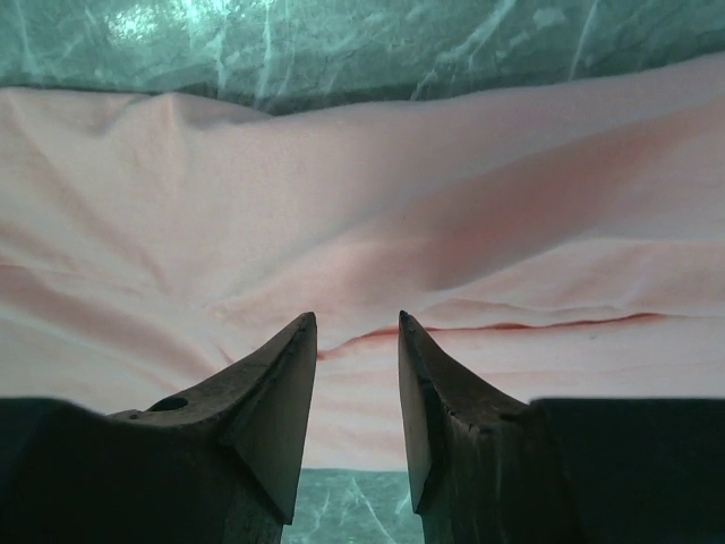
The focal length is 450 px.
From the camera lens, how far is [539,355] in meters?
0.206

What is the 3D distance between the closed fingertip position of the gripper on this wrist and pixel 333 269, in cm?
4.3

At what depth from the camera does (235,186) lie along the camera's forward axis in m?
0.168

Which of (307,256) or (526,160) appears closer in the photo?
(526,160)

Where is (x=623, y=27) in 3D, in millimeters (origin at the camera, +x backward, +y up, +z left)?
(-130, 72, -75)

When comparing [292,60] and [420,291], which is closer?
[292,60]

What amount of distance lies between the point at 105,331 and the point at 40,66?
0.424 feet

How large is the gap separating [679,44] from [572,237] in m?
0.067

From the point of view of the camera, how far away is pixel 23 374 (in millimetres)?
258

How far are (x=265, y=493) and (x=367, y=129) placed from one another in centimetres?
11.5

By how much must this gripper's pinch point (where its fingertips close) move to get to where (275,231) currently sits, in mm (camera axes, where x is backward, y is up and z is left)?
(-29, 34, 33)

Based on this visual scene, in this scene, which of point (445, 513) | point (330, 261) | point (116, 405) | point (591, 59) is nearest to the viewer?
point (445, 513)

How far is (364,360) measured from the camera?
0.222 meters

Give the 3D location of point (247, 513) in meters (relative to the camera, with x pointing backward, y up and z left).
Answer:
(-0.074, -0.041, 0.021)

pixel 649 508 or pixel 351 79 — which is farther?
pixel 351 79

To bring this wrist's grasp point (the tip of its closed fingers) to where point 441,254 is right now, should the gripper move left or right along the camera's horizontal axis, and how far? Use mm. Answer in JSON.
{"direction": "right", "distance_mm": 34}

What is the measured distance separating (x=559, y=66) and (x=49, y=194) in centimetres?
20.2

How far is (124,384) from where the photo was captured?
0.240 m

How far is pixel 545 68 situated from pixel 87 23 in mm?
152

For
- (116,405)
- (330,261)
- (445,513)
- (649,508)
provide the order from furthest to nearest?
(116,405), (330,261), (445,513), (649,508)

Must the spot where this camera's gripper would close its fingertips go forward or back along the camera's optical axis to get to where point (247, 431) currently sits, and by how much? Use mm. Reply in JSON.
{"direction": "back", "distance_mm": 76}

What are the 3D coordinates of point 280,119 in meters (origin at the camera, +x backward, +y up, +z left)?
(-0.154, 0.052, 0.032)

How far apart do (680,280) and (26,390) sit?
0.351 meters

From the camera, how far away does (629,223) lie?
0.162 metres

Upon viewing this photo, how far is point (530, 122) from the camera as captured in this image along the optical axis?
0.480 feet

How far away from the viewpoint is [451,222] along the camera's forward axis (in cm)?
17.3

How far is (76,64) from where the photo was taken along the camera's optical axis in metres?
0.156
